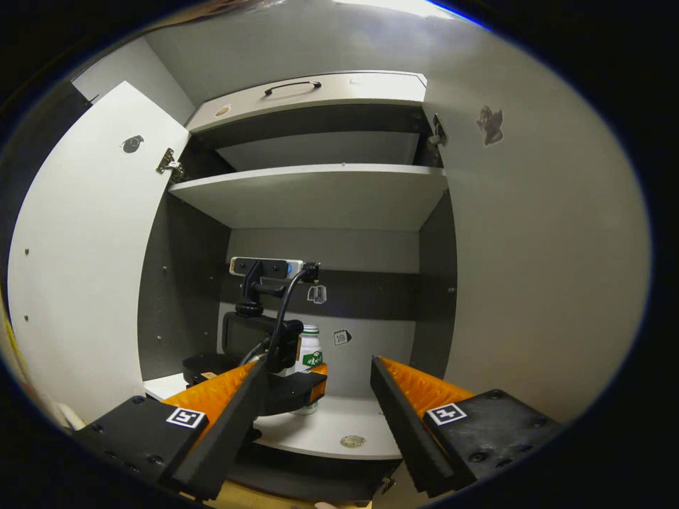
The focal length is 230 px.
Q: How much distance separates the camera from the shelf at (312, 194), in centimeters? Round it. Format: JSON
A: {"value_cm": 36}
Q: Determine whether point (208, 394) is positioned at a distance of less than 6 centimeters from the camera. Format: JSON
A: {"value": false}
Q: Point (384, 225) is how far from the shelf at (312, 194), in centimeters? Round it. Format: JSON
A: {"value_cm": 19}
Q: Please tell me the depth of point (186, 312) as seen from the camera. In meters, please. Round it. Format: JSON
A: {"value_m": 0.38}
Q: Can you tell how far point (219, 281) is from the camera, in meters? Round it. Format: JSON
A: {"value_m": 0.51}
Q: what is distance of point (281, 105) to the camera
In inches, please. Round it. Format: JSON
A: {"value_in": 12}
